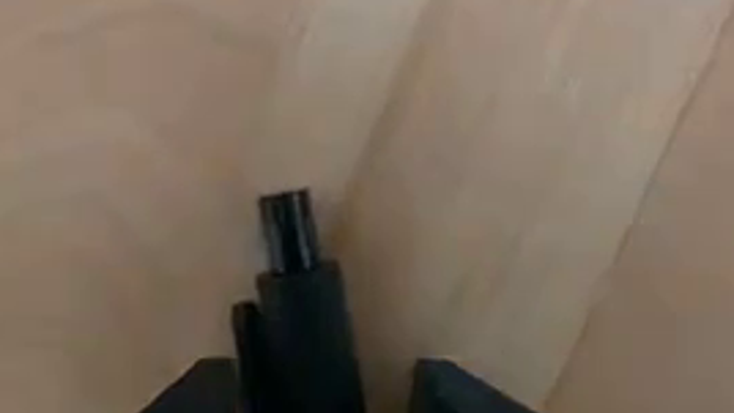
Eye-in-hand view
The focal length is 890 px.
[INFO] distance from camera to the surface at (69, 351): 10 cm
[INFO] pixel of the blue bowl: no blue bowl in view
